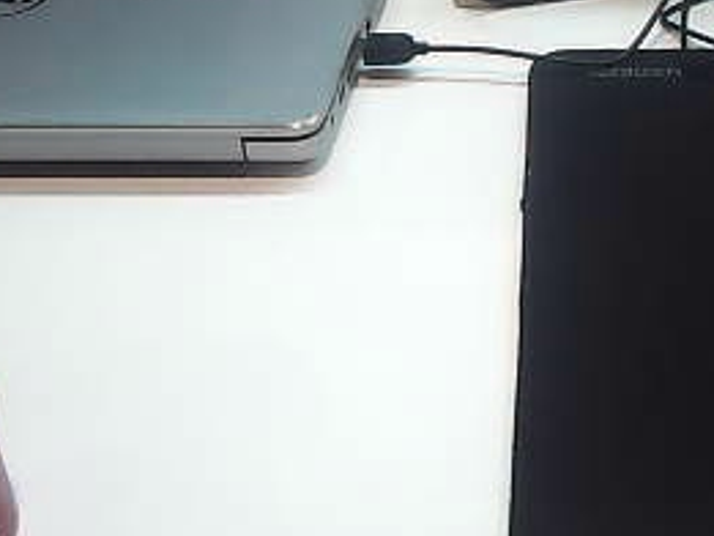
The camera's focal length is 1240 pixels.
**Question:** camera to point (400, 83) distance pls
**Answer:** 49.2 cm

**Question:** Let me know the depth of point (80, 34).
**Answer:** 50.8 cm

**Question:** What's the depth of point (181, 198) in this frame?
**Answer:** 43.6 cm

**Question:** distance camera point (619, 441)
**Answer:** 31.2 cm

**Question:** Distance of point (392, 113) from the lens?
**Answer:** 47.3 cm

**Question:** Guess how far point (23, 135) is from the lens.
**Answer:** 44.9 cm

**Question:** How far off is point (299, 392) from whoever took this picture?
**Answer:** 34.7 cm

